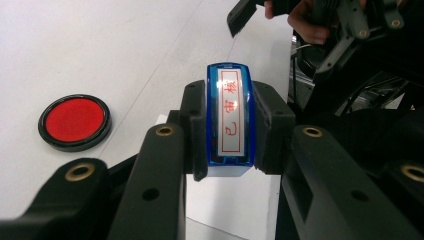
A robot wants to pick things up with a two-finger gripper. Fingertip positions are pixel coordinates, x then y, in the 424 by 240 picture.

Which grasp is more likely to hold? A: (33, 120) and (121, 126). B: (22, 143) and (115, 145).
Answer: A

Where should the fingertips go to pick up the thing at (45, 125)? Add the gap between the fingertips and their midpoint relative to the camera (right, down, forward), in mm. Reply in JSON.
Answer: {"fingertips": [[32, 144], [117, 107]], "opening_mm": 90, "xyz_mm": [-148, 4, 240]}

